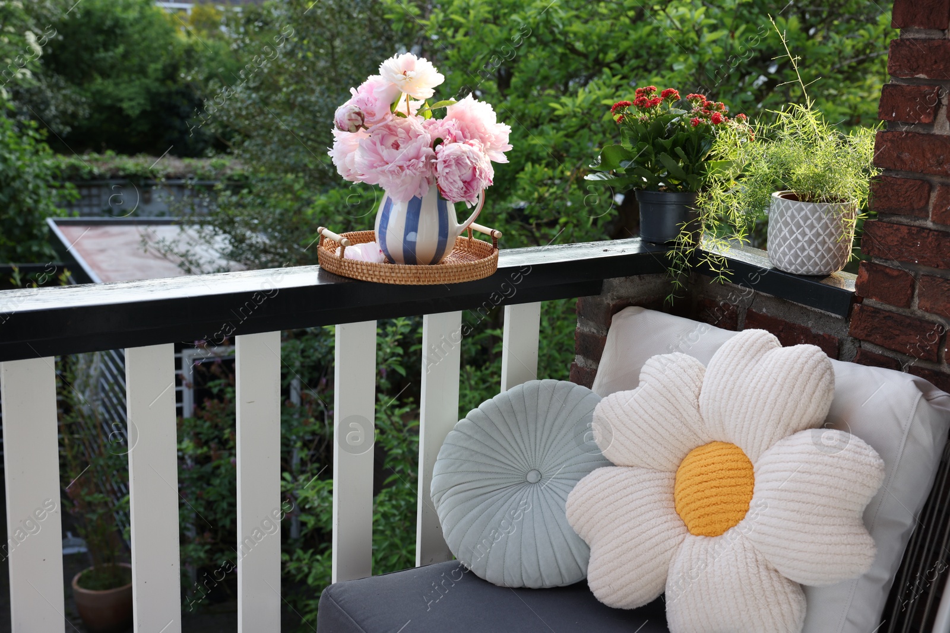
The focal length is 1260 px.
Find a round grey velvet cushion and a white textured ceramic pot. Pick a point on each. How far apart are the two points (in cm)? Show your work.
Round grey velvet cushion: pixel (518, 485), depth ≈ 259.1 cm
White textured ceramic pot: pixel (810, 234), depth ≈ 262.8 cm
Difference in the image plane ≈ 79.7 cm
Depth difference = 262.8 - 259.1 = 3.7 cm
Distance = sqrt(difference in the image plane^2 + depth difference^2) = sqrt(79.7^2 + 3.7^2) = 79.8 cm
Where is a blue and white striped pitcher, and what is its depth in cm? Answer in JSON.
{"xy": [420, 228], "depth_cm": 251.1}
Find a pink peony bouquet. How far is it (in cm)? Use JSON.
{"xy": [417, 137], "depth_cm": 243.0}
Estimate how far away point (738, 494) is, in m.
2.305
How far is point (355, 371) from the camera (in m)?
2.655
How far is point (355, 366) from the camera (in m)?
2.650
